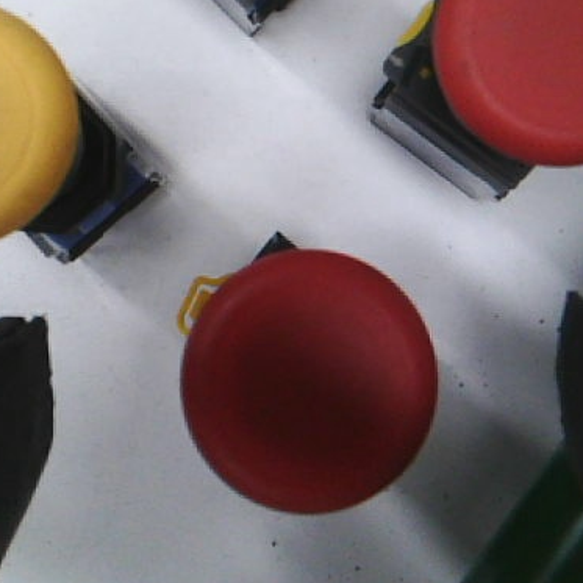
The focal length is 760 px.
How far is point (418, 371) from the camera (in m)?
0.11
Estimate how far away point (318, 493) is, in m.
0.11
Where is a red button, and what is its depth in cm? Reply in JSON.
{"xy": [311, 382], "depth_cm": 11.3}
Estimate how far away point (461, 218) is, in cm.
19.1
